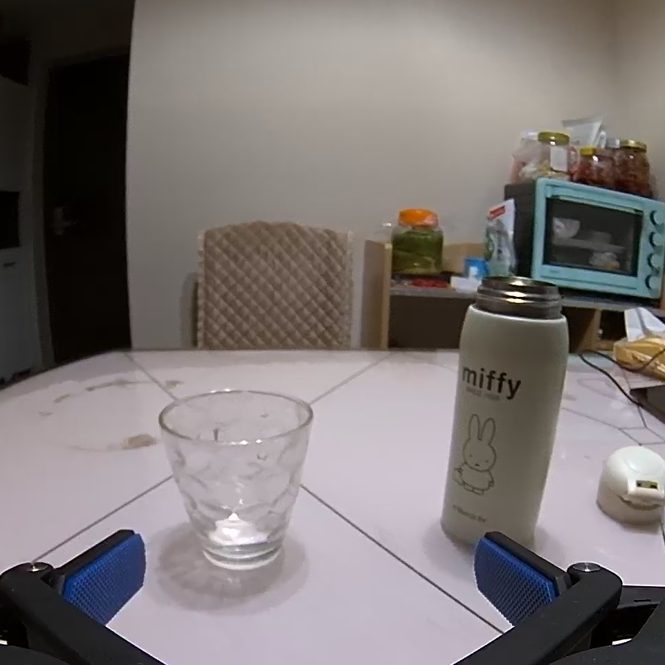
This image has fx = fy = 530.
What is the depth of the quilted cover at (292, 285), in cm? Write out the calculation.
Real span ~ 41.6 cm
Endpoints: (198, 285), (351, 285)
Span in the image = 351 - 198 = 153 px
Distance = focal length * real span / span in the image = 530 * 41.6 / 153 = 144.1 cm
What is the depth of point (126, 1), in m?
2.159
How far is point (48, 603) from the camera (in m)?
0.081
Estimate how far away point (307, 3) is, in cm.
125.9
